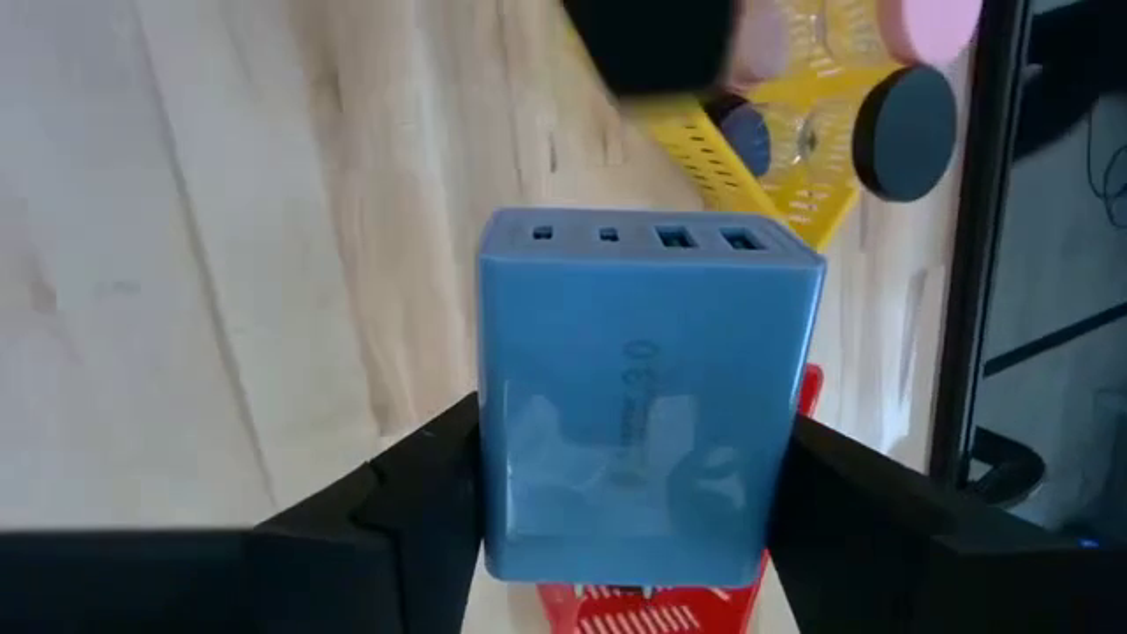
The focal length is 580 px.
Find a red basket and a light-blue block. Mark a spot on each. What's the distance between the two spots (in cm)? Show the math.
Red basket: at (608, 604), depth ≈ 28.8 cm
Light-blue block: at (647, 307), depth ≈ 7.4 cm
Offset in the image plane ≈ 14.5 cm
Depth offset = 28.8 − 7.4 = 21.4 cm
Total distance = √(offset in the image plane² + depth offset²) = √(14.5² + 21.4²) = 25.8 cm
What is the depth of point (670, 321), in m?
0.075
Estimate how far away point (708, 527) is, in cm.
8.7
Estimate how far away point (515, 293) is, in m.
0.074
